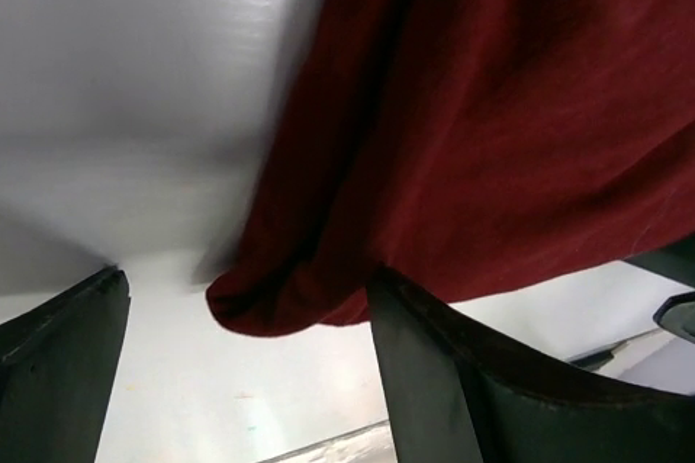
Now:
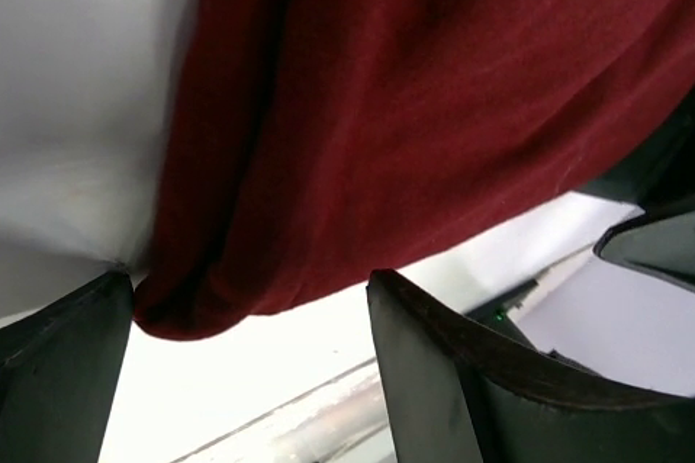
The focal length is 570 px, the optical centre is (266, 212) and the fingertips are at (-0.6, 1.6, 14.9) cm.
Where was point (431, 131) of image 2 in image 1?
[510, 166]
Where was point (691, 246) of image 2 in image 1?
out of view
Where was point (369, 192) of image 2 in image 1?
[443, 219]
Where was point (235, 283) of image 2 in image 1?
[323, 281]
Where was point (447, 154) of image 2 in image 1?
[524, 191]
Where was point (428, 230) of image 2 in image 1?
[498, 263]
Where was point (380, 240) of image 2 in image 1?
[449, 266]
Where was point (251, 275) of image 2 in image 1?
[342, 272]
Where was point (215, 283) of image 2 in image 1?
[301, 280]
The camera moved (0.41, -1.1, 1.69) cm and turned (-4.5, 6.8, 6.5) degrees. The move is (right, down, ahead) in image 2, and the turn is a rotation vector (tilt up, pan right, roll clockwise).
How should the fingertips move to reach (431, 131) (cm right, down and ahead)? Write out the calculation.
In image 1: (510, 166)
Lens distortion: small
With the camera's turn undone = (510, 166) rotated by (4.5, -6.8, -6.5) degrees = (427, 101)
Shift in y = 101 - 131 = -30 px
Pixels from centre = 101 - 212 = -111 px
Depth = (focal length * move down - pixels from centre * move ahead) / shift = (570 * (-1.1) - (-111) * 1.69) / (-30) = (-627 - (-187.59)) / (-30) = -439.41 / (-30) = 14.6 cm
Right of the camera = (x - centre x) * depth / focal length = (431 - 266) * 14.6 / 570 = 4.2 cm
Down from the camera = (y - centre y) * depth / focal length = (131 - 212) * 14.6 / 570 = -2.1 cm
Offset = (right, down, depth) - fingertips = (4.2, -2.1, 14.6) - (-0.6, 1.6, 14.9) = (4.8, -3.7, -0.3) cm
Between the fingers? no
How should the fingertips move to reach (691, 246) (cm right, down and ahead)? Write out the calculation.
In image 1: out of view, so can't triangulate
Depth: about 21.7 cm
Right of the camera: about 16.4 cm
Down from the camera: about 1.3 cm
Offset = (right, down, depth) - fingertips = (16.4, 1.3, 21.7) - (-0.6, 1.6, 14.9) = (17.0, -0.3, 6.8) cm
Between the fingers? no
